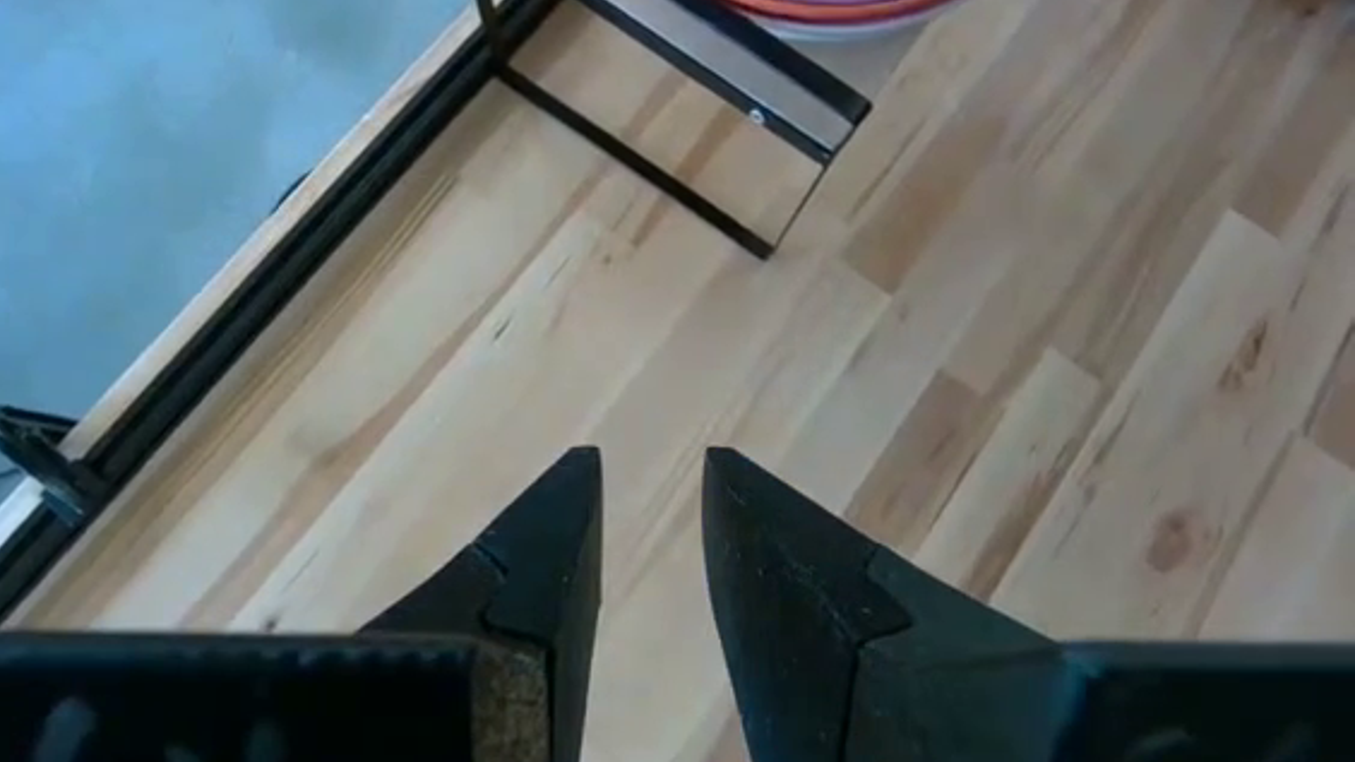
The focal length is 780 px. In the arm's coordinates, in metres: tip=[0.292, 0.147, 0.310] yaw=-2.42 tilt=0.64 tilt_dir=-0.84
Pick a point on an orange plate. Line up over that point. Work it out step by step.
Orange plate: at (808, 13)
Going straight down, the gripper lands at: (619, 559)
Error right in the image ~ 0.070 m
Error up in the image ~ 0.189 m
Image right, in the arm's axes = (cos(yaw), sin(yaw)) = (cos(-2.42), sin(-2.42)) = (-0.751, -0.661)
Image up, in the arm's axes = (-sin(yaw), cos(yaw)) = (0.661, -0.751)
Move = error right * image right + error up * image up = 0.070 * (-0.751, -0.661) + 0.189 * (0.661, -0.751) = (0.072, -0.188) m
New position = tip + move = (0.292, 0.147) + (0.072, -0.188) = (0.364, -0.041) m
Distance to move = sqrt(0.072**2 + (-0.188)**2) = 0.201 m
Lined up to begin with (within 0.02 m)? 0.201 >= 0.02, so no
